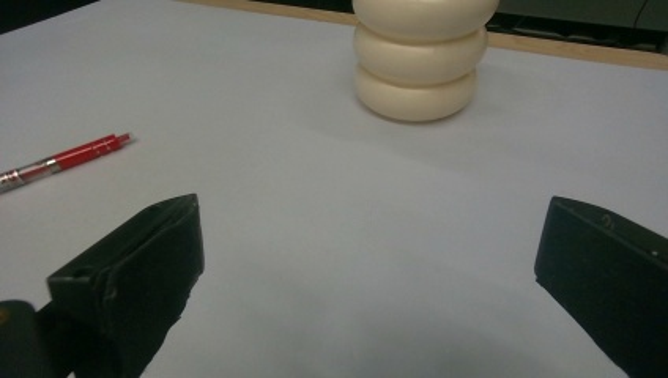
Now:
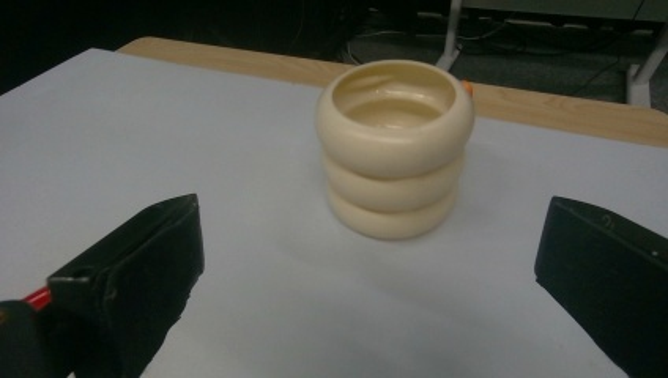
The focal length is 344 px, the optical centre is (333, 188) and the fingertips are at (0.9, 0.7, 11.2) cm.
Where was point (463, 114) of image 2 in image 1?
out of view
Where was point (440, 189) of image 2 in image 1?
[462, 65]
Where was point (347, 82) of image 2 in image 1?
out of view
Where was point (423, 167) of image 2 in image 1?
[449, 30]
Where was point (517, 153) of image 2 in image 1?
[531, 72]
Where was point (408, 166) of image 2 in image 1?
[434, 26]
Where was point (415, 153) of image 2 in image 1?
[443, 12]
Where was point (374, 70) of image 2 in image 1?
out of view
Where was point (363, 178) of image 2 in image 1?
[390, 43]
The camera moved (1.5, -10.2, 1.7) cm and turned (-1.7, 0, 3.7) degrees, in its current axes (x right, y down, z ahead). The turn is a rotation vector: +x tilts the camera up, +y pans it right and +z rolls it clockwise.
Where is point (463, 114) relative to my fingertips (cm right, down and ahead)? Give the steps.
In image 1: out of view, so can't triangulate
Depth ≈ 20.4 cm
Right of the camera = (x − centre x) × depth / focal length = (463 − 333) × 20.4 / 344 = 7.7 cm
Down from the camera = (y − centre y) × depth / focal length = (114 − 188) × 20.4 / 344 = -4.4 cm
From the fingertips = (right, down, depth) − fingertips = (7.7, -4.4, 20.4) − (0.9, 0.7, 11.2) = (6.8, -5.1, 9.2) cm
If I closed now, would that point be between the fingertips? no
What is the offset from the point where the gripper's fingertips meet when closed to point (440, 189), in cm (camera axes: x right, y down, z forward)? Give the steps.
In image 1: (462, 65)
Lens distortion: small
Corrected for the turn = (462, 65) rotated by (1.7, 0, -3.7) degrees = (455, 45)
Disparity in y = 45 − 189 = -144 px
Pixels from centre = 45 − 188 = -143 px
Depth = (focal length × move down − pixels from centre × move ahead) / disparity = (344 × (-10.2) − (-143) × 1.7) / (-144) = (-3508.8 − (-243.1)) / (-144) = -3265.7 / (-144) = 22.7 cm
Right of the camera = (x − centre x) × depth / focal length = (440 − 333) × 22.7 / 344 = 7.1 cm
Down from the camera = (y − centre y) × depth / focal length = (189 − 188) × 22.7 / 344 = 0.1 cm
From the fingertips = (right, down, depth) − fingertips = (7.1, 0.1, 22.7) − (0.9, 0.7, 11.2) = (6.2, -0.6, 11.5) cm
If I closed now, would that point be between the fingertips? no
